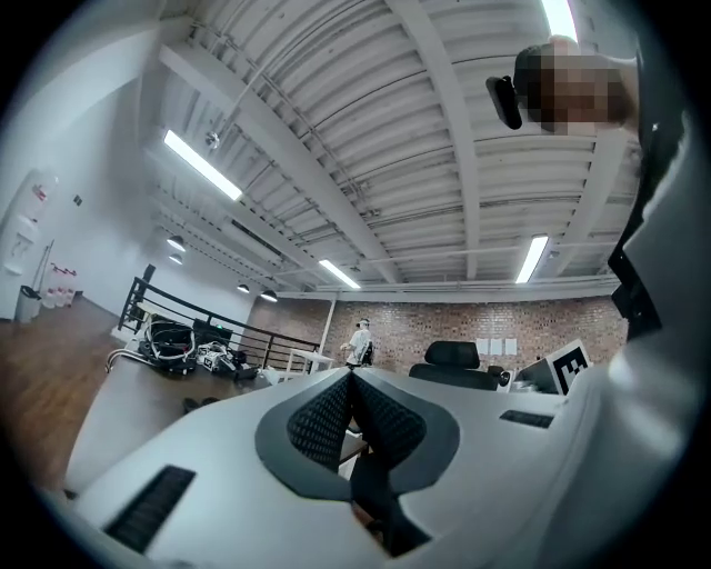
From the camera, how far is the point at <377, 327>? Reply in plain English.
The point at <377, 327> lies at roughly 3.89 m from the camera.

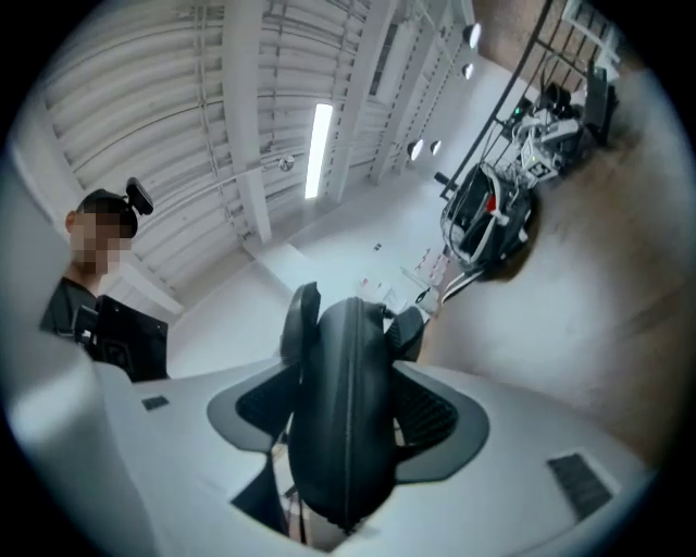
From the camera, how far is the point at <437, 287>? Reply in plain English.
The point at <437, 287> lies at roughly 2.71 m from the camera.

